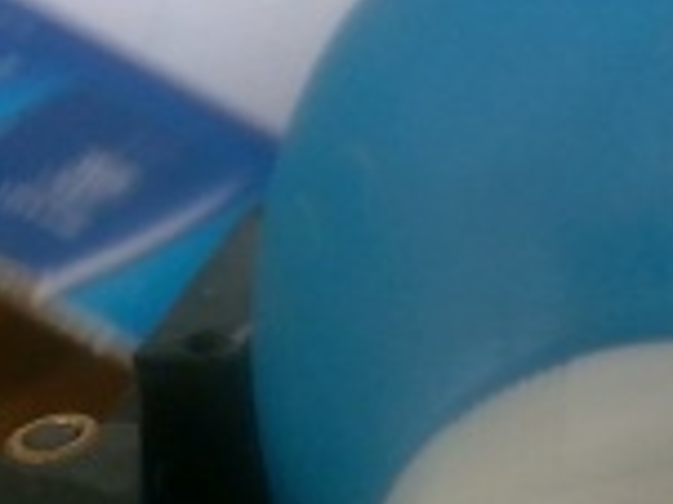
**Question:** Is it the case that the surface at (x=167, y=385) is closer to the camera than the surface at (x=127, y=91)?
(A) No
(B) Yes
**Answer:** (B)

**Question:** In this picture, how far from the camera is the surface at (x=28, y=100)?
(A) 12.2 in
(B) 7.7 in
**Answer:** (A)

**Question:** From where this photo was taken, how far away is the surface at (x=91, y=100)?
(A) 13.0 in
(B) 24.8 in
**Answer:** (A)

